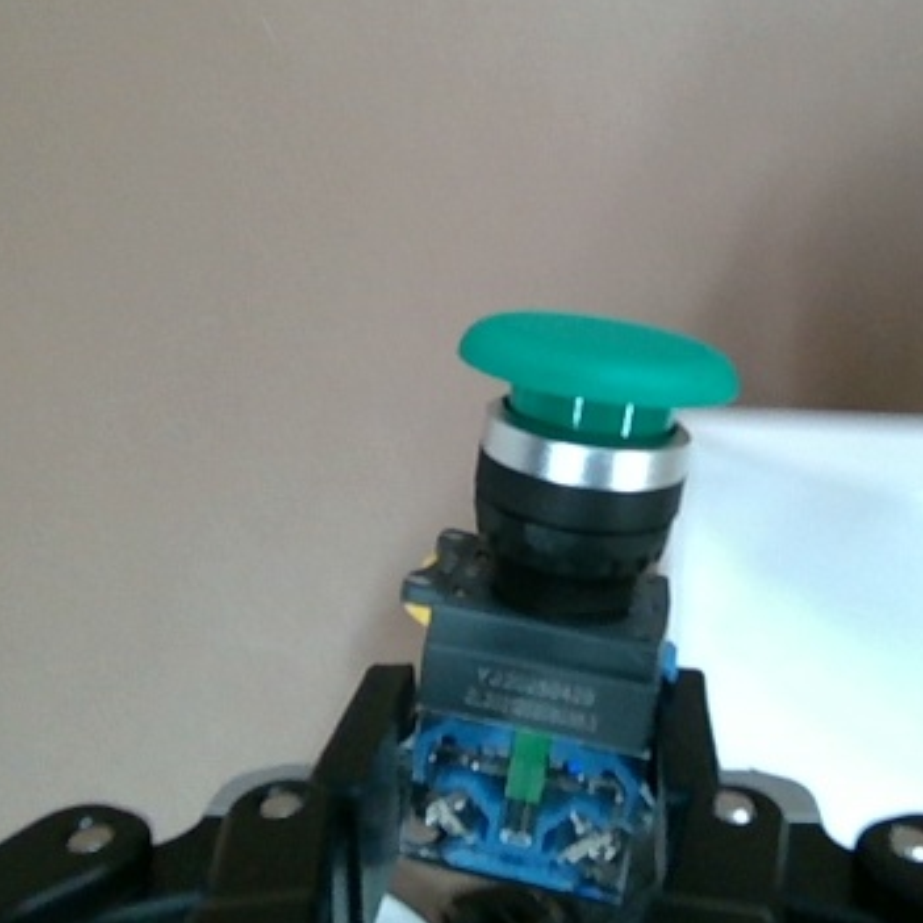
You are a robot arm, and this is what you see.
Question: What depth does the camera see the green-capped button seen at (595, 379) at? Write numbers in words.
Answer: Five inches

